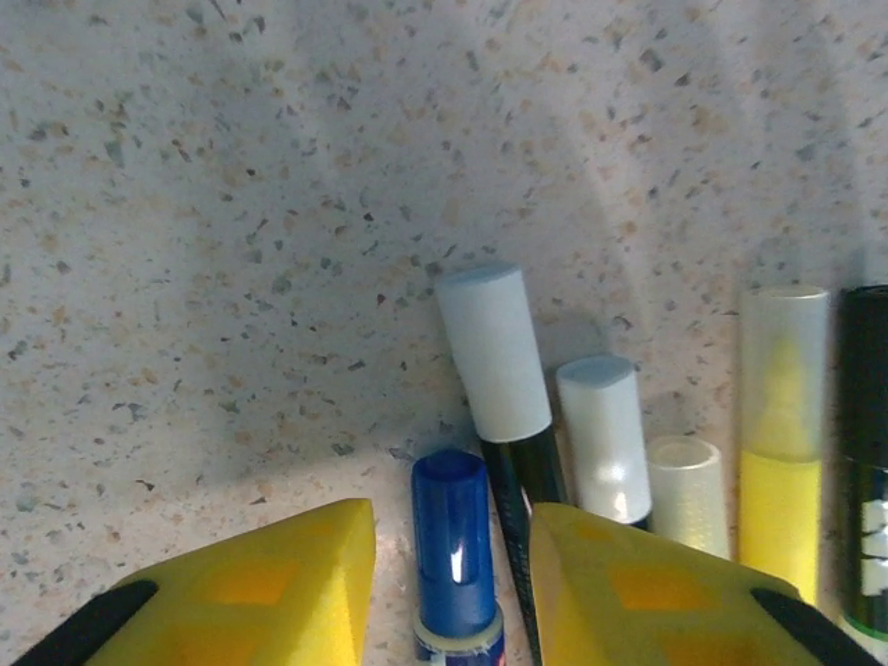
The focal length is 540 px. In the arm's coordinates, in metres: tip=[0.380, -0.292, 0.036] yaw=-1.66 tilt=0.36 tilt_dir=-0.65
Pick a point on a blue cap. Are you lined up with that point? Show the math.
Blue cap: at (450, 521)
Where the gripper would land: (443, 510)
Error right in the picture: about 0.001 m
Error up in the picture: about -0.002 m
Picture right, in the arm's axes = (cos(yaw), sin(yaw)) = (cos(-1.66), sin(-1.66)) = (-0.089, -0.996)
Picture up, in the arm's axes = (-sin(yaw), cos(yaw)) = (0.996, -0.089)
Move = error right * picture right + error up * picture up = 0.001 * (-0.089, -0.996) + (-0.002) * (0.996, -0.089) = (-0.002, -0.001) m
New position = tip + move = (0.380, -0.292) + (-0.002, -0.001) = (0.378, -0.293) m
Length of the move = sqrt((-0.002)^2 + (-0.001)^2) = 0.002 m
Lined up (within 0.02 m)? 0.002 < 0.02, so yes
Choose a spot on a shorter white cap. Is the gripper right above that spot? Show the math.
Shorter white cap: at (604, 432)
Where the gripper would land: (443, 510)
Error right in the picture: about 0.031 m
Error up in the picture: about 0.014 m
Picture right, in the arm's axes = (cos(yaw), sin(yaw)) = (cos(-1.66), sin(-1.66)) = (-0.089, -0.996)
Picture up, in the arm's axes = (-sin(yaw), cos(yaw)) = (0.996, -0.089)
Move = error right * picture right + error up * picture up = 0.031 * (-0.089, -0.996) + 0.014 * (0.996, -0.089) = (0.011, -0.032) m
New position = tip + move = (0.380, -0.292) + (0.011, -0.032) = (0.391, -0.324) m
Length of the move = sqrt(0.011^2 + (-0.032)^2) = 0.034 m
Lined up (within 0.02 m)? 0.034 >= 0.02, so no
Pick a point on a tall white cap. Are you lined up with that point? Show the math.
Tall white cap: at (493, 347)
Where the gripper would land: (443, 510)
Error right in the picture: about 0.009 m
Error up in the picture: about 0.031 m
Picture right, in the arm's axes = (cos(yaw), sin(yaw)) = (cos(-1.66), sin(-1.66)) = (-0.089, -0.996)
Picture up, in the arm's axes = (-sin(yaw), cos(yaw)) = (0.996, -0.089)
Move = error right * picture right + error up * picture up = 0.009 * (-0.089, -0.996) + 0.031 * (0.996, -0.089) = (0.030, -0.012) m
New position = tip + move = (0.380, -0.292) + (0.030, -0.012) = (0.410, -0.304) m
Length of the move = sqrt(0.030^2 + (-0.012)^2) = 0.032 m
Lined up (within 0.02 m)? 0.032 >= 0.02, so no
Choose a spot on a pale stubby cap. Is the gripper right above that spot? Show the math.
Pale stubby cap: at (687, 486)
Where the gripper would land: (443, 510)
Error right in the picture: about 0.052 m
Error up in the picture: about 0.000 m
Picture right, in the arm's axes = (cos(yaw), sin(yaw)) = (cos(-1.66), sin(-1.66)) = (-0.089, -0.996)
Picture up, in the arm's axes = (-sin(yaw), cos(yaw)) = (0.996, -0.089)
Move = error right * picture right + error up * picture up = 0.052 * (-0.089, -0.996) + 0.000 * (0.996, -0.089) = (-0.005, -0.052) m
New position = tip + move = (0.380, -0.292) + (-0.005, -0.052) = (0.375, -0.344) m
Length of the move = sqrt((-0.005)^2 + (-0.052)^2) = 0.052 m
Lined up (within 0.02 m)? 0.052 >= 0.02, so no
